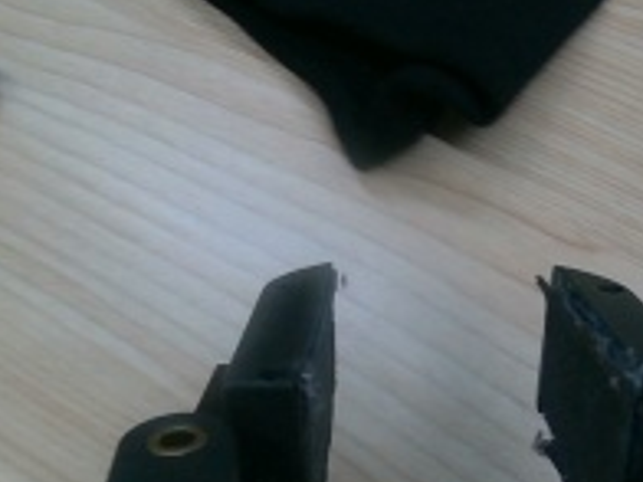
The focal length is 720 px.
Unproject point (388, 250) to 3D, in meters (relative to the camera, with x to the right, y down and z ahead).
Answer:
(0.016, 0.002, 0.164)

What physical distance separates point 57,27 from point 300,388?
6.35 inches

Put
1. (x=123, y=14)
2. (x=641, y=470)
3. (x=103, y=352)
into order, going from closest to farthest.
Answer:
(x=641, y=470) → (x=103, y=352) → (x=123, y=14)

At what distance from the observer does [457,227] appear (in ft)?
0.547

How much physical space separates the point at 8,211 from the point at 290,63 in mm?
78

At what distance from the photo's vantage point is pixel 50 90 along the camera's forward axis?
0.189 m

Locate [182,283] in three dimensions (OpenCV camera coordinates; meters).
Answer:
(-0.030, 0.010, 0.160)

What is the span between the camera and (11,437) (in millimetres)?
142

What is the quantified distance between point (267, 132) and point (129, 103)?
0.119 feet

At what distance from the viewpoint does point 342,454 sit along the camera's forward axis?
139 mm

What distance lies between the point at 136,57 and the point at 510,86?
98 mm

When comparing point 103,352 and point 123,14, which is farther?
point 123,14

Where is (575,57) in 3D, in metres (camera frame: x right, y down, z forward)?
(0.070, -0.050, 0.196)

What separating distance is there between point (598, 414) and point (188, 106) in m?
0.137

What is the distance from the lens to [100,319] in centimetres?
15.5

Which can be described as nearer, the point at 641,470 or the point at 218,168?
the point at 641,470

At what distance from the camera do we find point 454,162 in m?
0.177

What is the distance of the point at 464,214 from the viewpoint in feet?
0.553

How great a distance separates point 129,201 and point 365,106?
2.35 inches

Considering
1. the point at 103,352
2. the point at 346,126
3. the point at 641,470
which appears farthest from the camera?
the point at 346,126

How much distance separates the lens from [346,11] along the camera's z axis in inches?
7.26

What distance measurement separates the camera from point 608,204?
0.557 feet
